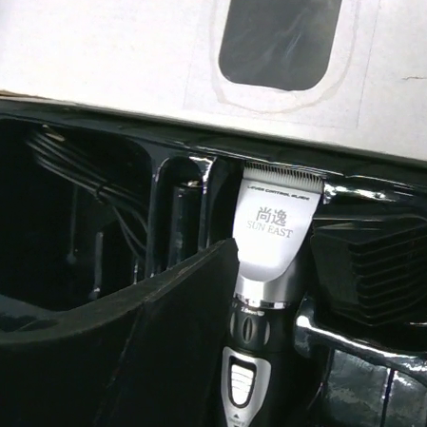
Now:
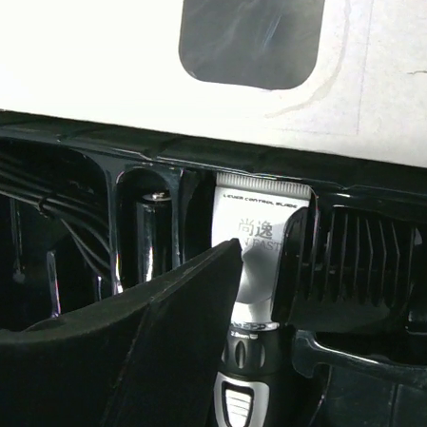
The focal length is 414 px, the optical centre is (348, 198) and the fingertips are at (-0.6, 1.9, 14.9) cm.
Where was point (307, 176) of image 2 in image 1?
[319, 166]
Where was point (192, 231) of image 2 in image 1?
[218, 217]
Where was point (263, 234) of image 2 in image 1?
[278, 221]
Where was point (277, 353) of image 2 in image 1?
[281, 332]
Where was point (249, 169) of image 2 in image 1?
[271, 160]
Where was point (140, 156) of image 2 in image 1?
[182, 145]
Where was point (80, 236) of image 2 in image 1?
[125, 221]
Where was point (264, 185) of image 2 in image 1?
[283, 179]
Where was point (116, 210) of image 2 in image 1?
[157, 195]
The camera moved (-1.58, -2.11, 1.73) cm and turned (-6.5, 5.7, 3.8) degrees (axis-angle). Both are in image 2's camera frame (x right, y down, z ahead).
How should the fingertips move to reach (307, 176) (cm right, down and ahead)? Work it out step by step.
Same point in image 1: (319, 166)
Lens distortion: small
Corrected for the turn = (319, 166) rotated by (6.5, -5.7, -3.8) degrees = (273, 121)
Parallax in y = 121 - 176 = -55 px
Pixels from centre = 121 - 198 = -77 px
Depth = (focal length * move down - pixels from centre * move ahead) / parallax = (414 * (-2.11) - (-77) * 1.73) / (-55) = (-873.54 - (-133.21)) / (-55) = -740.33 / (-55) = 13.5 cm
Right of the camera = (x - centre x) * depth / focal length = (307 - 348) * 13.5 / 414 = -1.3 cm
Down from the camera = (y - centre y) * depth / focal length = (176 - 198) * 13.5 / 414 = -0.7 cm
Offset = (right, down, depth) - fingertips = (-1.3, -0.7, 13.5) - (-0.6, 1.9, 14.9) = (-0.7, -2.6, -1.4) cm
Between the fingers? no
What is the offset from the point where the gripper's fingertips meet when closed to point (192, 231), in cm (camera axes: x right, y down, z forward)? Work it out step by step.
Same point in image 1: (218, 217)
Lens distortion: small
Corrected for the turn = (218, 217) rotated by (6.5, -5.7, -3.8) degrees = (171, 180)
Parallax in y = 180 - 231 = -51 px
Pixels from centre = 180 - 198 = -18 px
Depth = (focal length * move down - pixels from centre * move ahead) / parallax = (414 * (-2.11) - (-18) * 1.73) / (-51) = (-873.54 - (-31.14)) / (-51) = -842.4 / (-51) = 16.5 cm
Right of the camera = (x - centre x) * depth / focal length = (192 - 348) * 16.5 / 414 = -6.2 cm
Down from the camera = (y - centre y) * depth / focal length = (231 - 198) * 16.5 / 414 = 1.3 cm
Offset = (right, down, depth) - fingertips = (-6.2, 1.3, 16.5) - (-0.6, 1.9, 14.9) = (-5.6, -0.6, 1.6) cm
Between the fingers? no
